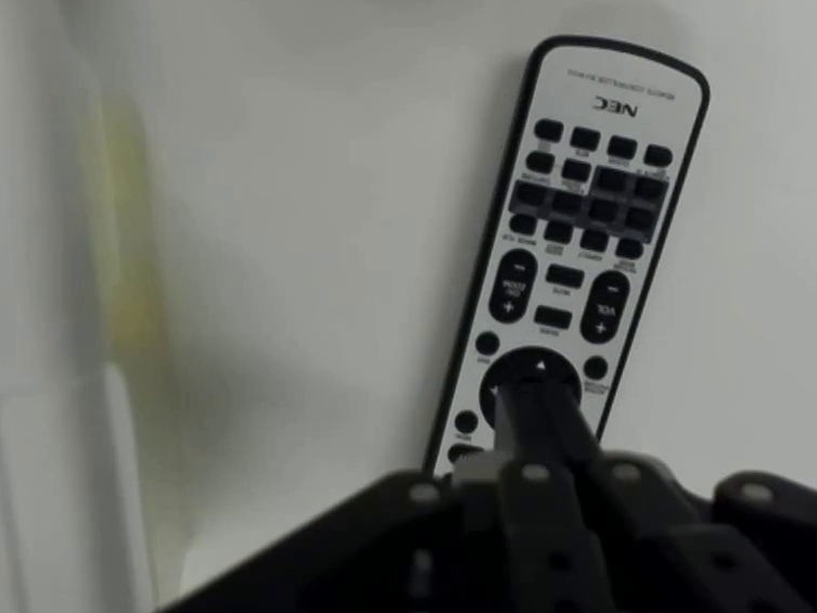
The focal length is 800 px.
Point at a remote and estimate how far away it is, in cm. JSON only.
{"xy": [614, 100], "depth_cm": 21.7}
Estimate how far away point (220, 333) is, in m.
0.258
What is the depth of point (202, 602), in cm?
9.6
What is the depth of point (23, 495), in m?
0.131
